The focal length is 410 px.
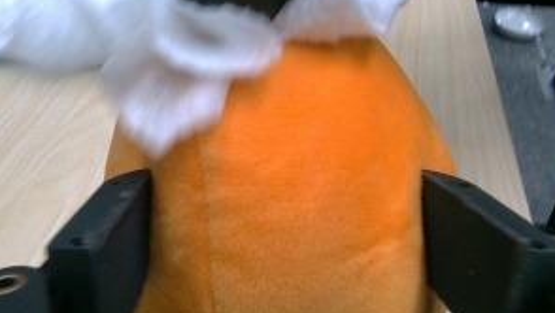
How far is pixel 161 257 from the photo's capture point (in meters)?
0.077

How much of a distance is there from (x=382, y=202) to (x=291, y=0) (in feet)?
0.158

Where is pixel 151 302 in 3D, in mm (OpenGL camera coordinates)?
(-24, -28, -77)

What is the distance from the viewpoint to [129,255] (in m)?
0.070

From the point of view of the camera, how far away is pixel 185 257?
0.073m

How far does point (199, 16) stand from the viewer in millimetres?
78

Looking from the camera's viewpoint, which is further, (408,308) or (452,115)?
(452,115)

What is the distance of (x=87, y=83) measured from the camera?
26.8 cm

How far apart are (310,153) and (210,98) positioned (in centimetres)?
2.2

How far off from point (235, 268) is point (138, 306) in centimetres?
2.4

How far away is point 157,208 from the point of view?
0.264ft

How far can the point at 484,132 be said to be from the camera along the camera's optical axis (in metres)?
0.246

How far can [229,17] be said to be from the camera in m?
0.082

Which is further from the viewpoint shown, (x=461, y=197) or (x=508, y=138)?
(x=508, y=138)

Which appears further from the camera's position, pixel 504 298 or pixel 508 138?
pixel 508 138

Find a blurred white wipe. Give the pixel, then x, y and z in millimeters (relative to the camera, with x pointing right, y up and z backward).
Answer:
[159,48], at (-22, 20, -76)

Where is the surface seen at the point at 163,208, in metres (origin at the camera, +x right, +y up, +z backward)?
(-0.023, -0.010, -0.079)

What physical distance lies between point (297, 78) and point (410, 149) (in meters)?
0.031
